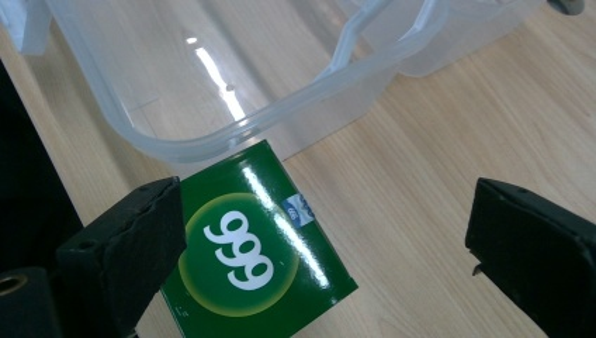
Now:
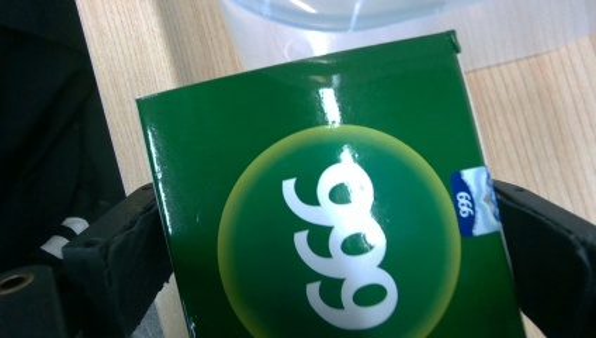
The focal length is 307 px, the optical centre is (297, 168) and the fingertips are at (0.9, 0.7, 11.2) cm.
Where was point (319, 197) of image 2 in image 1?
[222, 230]
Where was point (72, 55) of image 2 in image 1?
[51, 203]
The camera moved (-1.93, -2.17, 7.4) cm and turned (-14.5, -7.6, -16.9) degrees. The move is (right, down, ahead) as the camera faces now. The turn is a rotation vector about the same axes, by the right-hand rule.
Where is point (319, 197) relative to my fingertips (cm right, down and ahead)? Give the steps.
In image 1: (222, 230)
Lens distortion: small
With the camera's turn undone = (222, 230) rotated by (14.5, 7.6, 16.9) degrees = (261, 134)
Shift in y = 134 - 197 = -63 px
Pixels from centre = 134 - 168 = -34 px
Depth = (focal length * move down - pixels from centre * move ahead) / shift = (307 * (-2.17) - (-34) * 7.4) / (-63) = (-666.19 - (-251.6)) / (-63) = -414.59 / (-63) = 6.6 cm
Right of the camera = (x - centre x) * depth / focal length = (319 - 297) * 6.6 / 307 = 0.5 cm
Down from the camera = (y - centre y) * depth / focal length = (197 - 168) * 6.6 / 307 = 0.6 cm
From the fingertips = (right, down, depth) - fingertips = (0.5, 0.6, 6.6) - (0.9, 0.7, 11.2) = (-0.4, -0.1, -4.6) cm
Between the fingers? maybe
